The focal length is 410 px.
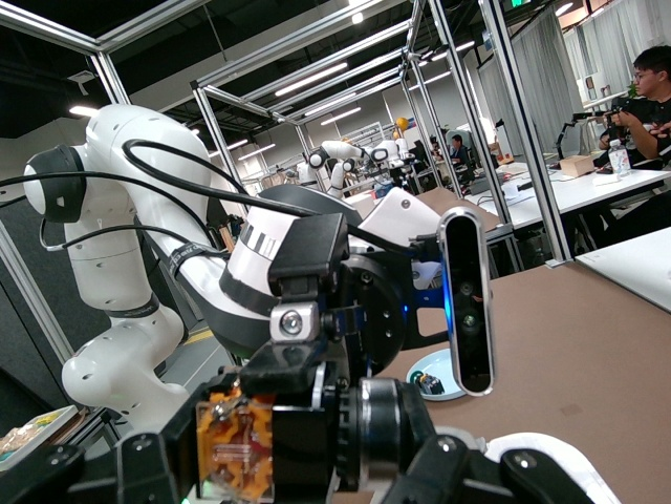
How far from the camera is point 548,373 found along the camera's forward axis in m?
0.795

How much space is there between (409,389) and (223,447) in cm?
6.6

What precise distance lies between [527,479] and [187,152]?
17.32 inches

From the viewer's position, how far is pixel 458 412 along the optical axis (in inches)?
30.98

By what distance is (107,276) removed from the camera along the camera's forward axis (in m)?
0.646

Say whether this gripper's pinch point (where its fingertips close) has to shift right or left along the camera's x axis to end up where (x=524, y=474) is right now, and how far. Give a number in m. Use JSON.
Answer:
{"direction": "right", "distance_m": 0.056}

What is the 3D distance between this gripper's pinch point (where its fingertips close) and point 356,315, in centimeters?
4.0

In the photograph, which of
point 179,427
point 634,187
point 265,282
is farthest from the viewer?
point 634,187

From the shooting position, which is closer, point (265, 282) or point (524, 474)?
point (524, 474)

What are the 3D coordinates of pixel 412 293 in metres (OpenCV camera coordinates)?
(0.044, 0.024, 0.243)

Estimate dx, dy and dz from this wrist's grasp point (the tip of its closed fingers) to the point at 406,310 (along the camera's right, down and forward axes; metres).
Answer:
(0.051, -0.027, 0.073)

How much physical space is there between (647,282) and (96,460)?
1.181m

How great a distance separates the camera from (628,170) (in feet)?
7.319

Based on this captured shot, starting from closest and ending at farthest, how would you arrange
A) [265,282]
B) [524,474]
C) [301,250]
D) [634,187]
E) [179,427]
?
[524,474], [179,427], [301,250], [265,282], [634,187]

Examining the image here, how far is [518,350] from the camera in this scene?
910mm

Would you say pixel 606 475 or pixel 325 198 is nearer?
pixel 325 198

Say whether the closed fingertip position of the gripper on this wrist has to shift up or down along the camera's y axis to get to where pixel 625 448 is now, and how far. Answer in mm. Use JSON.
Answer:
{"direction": "down", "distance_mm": 219}

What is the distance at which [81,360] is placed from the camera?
65.9cm

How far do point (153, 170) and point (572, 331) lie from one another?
0.906 metres

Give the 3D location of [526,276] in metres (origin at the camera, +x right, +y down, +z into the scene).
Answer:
(0.598, 0.073, 1.280)

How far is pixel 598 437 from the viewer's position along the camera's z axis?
0.610m

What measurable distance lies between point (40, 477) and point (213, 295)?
23.4 cm

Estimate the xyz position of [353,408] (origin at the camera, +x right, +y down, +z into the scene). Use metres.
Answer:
(0.005, 0.046, 0.120)

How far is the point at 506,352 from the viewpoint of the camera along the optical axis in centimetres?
91.7

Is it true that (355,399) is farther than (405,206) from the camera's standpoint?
No

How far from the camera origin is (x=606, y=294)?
39.19 inches

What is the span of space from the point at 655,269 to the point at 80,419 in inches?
75.44
